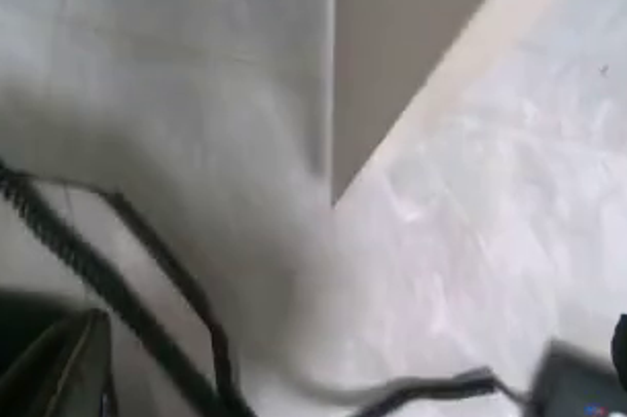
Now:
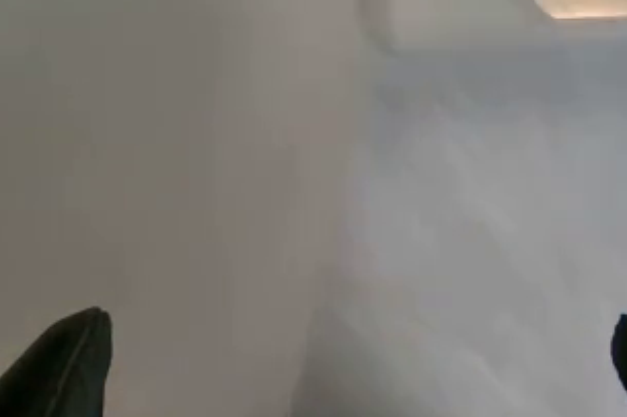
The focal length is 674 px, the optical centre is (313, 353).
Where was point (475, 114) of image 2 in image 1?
out of view
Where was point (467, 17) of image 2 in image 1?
out of view
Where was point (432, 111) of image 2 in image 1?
out of view
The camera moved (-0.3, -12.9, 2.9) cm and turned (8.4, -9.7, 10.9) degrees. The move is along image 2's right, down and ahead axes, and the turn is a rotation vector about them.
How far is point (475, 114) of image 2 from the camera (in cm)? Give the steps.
Same point in image 1: out of view, so can't triangulate
Depth ≈ 80.2 cm
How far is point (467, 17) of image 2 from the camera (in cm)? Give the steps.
Same point in image 1: out of view, so can't triangulate
Depth ≈ 61.8 cm
